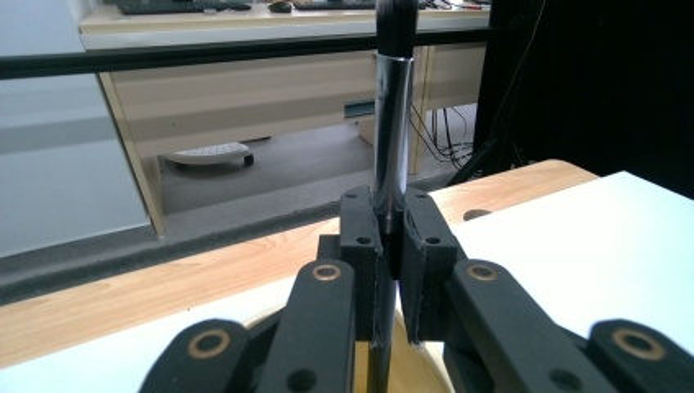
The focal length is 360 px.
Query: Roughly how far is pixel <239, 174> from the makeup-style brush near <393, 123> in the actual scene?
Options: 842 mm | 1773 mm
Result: 1773 mm
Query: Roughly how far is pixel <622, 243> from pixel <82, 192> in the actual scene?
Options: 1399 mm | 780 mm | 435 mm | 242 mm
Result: 1399 mm
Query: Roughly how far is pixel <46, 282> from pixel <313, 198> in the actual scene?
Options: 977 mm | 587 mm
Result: 977 mm
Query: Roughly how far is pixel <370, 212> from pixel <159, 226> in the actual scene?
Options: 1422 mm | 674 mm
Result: 1422 mm
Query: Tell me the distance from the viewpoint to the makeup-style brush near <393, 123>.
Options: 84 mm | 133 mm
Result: 84 mm
